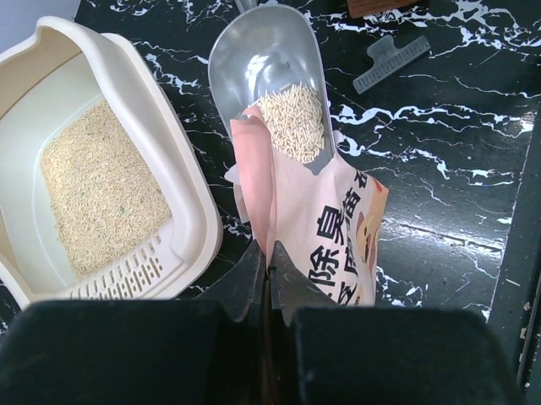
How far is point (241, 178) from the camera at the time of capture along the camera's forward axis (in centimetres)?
13.1

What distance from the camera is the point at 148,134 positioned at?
338 millimetres

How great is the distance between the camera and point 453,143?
372mm

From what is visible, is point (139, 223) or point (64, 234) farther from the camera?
point (64, 234)

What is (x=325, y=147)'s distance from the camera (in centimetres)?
21.3

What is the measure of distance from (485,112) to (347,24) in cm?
20.3

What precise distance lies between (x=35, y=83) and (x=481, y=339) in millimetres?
566

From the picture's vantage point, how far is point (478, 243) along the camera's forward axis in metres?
0.35

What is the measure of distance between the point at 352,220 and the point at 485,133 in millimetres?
245

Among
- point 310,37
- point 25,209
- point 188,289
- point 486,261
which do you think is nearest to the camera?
point 310,37

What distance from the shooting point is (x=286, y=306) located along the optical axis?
75mm

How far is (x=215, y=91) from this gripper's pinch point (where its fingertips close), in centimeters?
14.4

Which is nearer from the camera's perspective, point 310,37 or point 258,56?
point 310,37

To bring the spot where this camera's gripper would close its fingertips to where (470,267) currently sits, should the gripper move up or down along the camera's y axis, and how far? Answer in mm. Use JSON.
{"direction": "down", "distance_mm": 48}

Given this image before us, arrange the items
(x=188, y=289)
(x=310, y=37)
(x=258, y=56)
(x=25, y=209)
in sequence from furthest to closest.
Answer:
(x=25, y=209) → (x=188, y=289) → (x=258, y=56) → (x=310, y=37)

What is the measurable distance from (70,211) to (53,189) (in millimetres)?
56

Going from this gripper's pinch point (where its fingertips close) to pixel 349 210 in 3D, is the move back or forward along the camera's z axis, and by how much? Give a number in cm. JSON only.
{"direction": "forward", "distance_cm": 7.4}

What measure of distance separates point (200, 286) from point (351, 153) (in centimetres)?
25.6

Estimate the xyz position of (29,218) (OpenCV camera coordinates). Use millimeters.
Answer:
(-348, 18, 468)

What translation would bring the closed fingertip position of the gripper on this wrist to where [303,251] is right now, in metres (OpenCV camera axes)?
(0.020, 0.007, 0.038)

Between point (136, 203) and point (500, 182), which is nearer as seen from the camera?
point (500, 182)

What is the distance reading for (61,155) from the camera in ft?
1.71

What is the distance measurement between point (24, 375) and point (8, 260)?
18.62 inches

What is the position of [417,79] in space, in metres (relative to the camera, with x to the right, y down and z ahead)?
(0.175, -0.152, 0.393)

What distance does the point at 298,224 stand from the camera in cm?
18.0

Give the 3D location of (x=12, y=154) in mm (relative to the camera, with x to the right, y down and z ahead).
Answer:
(-384, -75, 483)

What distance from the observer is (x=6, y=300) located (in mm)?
520
